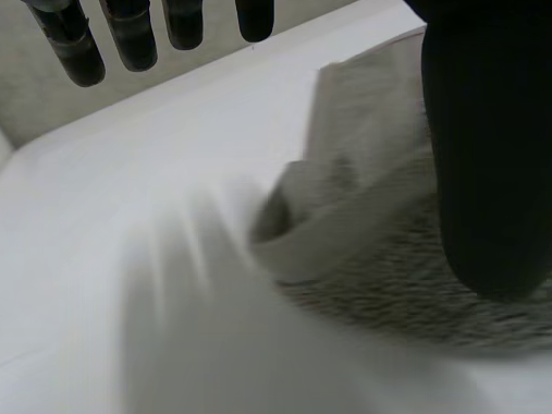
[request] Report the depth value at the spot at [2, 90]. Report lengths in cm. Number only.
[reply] 62.3
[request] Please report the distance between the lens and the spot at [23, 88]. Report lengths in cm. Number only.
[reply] 63.0
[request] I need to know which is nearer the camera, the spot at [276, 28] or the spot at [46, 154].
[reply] spot at [46, 154]
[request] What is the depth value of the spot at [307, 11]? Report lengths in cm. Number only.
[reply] 71.2
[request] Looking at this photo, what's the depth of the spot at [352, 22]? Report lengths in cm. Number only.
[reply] 62.1
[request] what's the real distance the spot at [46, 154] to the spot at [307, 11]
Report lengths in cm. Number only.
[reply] 46.9
